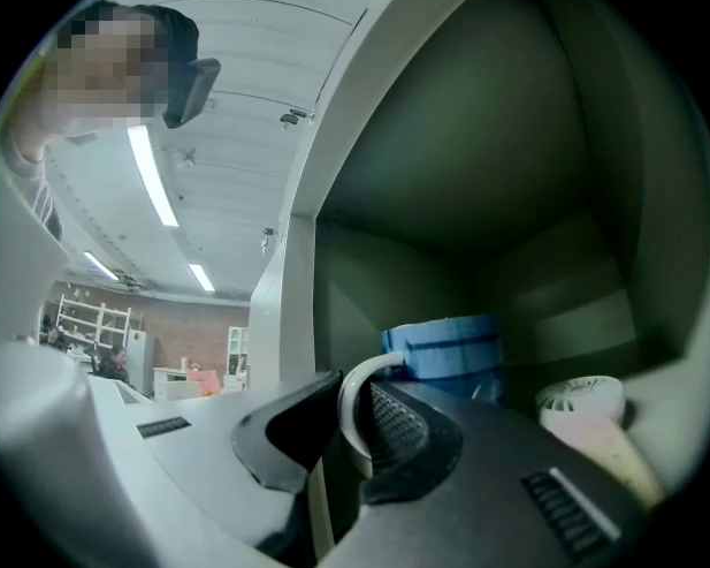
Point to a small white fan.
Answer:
(581,401)

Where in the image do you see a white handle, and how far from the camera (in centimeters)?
[349, 400], 9.0 centimeters

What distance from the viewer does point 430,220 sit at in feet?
0.712

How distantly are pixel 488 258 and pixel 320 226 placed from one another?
353 millimetres

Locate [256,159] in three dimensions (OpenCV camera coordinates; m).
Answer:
(-0.949, -1.205, 1.330)

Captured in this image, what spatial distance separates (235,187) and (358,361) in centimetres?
222.6

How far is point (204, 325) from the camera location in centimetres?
330.7

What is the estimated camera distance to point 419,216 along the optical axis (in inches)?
8.18

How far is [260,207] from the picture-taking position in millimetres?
1903

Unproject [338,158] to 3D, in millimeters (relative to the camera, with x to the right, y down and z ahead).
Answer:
(-11, -87, 104)

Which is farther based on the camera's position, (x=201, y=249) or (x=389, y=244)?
(x=201, y=249)

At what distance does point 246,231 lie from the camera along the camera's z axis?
7.288ft

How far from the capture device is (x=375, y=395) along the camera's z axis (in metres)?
0.087

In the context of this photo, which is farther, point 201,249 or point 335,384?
point 201,249

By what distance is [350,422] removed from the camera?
8.5 cm

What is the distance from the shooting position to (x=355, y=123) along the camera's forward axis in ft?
0.272

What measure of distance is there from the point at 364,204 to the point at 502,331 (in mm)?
353

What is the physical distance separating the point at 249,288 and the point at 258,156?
353.8 cm

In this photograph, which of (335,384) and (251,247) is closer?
(335,384)
